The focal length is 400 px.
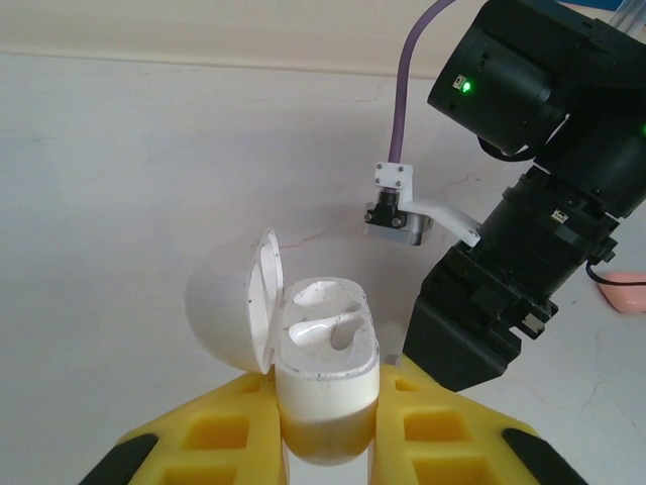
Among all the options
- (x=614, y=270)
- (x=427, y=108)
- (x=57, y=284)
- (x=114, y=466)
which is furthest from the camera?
(x=427, y=108)

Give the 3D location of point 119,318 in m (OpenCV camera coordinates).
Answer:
(-0.138, 0.052, 0.267)

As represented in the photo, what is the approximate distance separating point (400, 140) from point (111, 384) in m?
0.23

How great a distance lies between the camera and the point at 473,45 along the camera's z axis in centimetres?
20.1

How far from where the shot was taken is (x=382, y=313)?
0.32m

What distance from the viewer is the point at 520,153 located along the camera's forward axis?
227 millimetres

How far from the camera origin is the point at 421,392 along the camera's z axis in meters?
0.07

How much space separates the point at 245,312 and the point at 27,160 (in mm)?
363

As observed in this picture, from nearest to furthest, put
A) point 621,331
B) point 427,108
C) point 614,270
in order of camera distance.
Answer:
point 621,331 < point 614,270 < point 427,108

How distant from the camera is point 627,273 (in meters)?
0.41

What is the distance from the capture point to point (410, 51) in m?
0.26

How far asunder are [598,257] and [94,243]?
1.097 ft

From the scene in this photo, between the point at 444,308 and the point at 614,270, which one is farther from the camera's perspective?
the point at 614,270

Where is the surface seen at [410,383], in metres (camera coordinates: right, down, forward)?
(0.017, 0.028, 0.079)

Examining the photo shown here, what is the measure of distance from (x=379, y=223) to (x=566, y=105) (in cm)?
11.9

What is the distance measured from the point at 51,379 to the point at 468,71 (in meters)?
0.29

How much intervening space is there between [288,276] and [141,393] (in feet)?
0.44

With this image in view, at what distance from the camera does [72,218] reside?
30.7 centimetres

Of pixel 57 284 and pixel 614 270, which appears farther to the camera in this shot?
pixel 614 270

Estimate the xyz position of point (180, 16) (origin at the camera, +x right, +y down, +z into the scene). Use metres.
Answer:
(-0.169, -0.266, 0.464)

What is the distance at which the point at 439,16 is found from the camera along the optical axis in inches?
23.16

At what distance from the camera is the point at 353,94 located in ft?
1.75

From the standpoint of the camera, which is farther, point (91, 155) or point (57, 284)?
point (91, 155)
